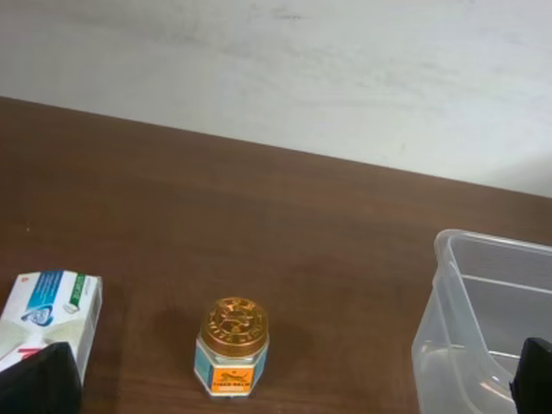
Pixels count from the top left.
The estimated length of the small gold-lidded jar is 5.9 cm.
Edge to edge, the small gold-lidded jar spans 4.1 cm.
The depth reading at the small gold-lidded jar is 25.5 cm.
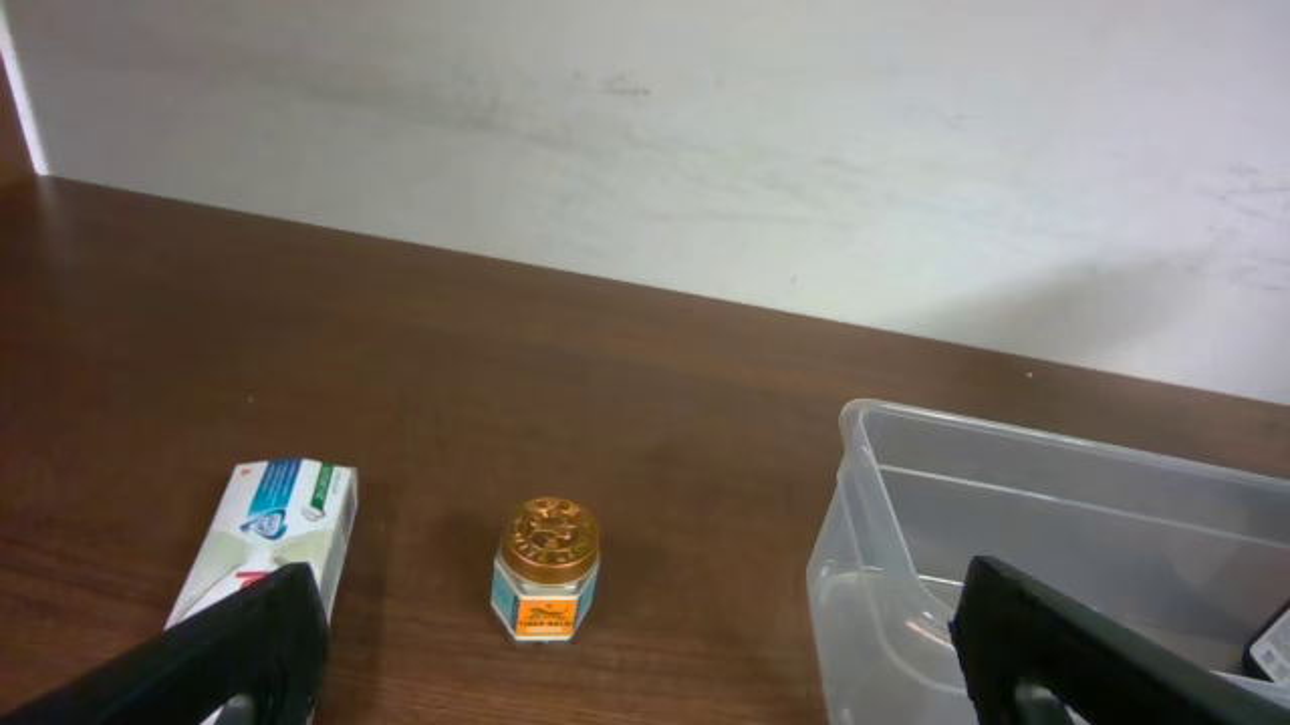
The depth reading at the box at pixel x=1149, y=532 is 31.6 cm.
